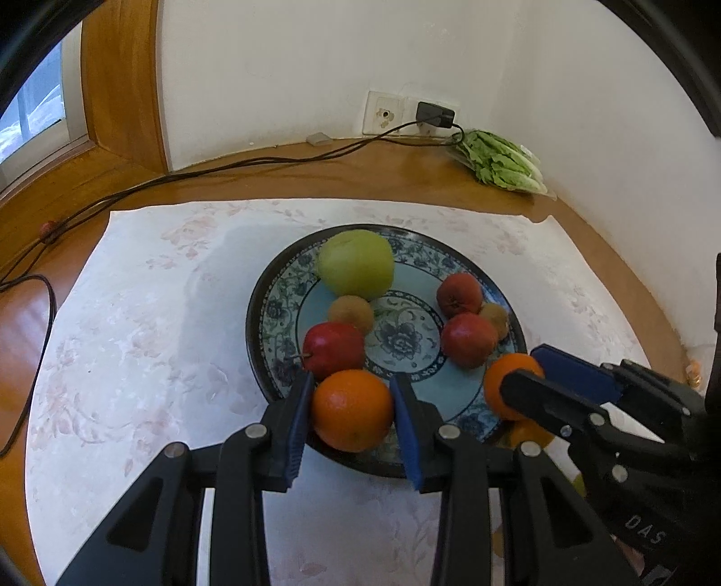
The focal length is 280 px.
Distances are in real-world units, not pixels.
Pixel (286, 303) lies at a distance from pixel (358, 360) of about 6.0 cm.
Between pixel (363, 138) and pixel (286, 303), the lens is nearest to pixel (286, 303).
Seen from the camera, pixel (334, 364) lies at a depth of 12.0 cm.
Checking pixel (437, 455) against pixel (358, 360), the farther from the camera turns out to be pixel (358, 360).
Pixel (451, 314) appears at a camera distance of 17.0 cm.
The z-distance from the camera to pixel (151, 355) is 13.1 cm.
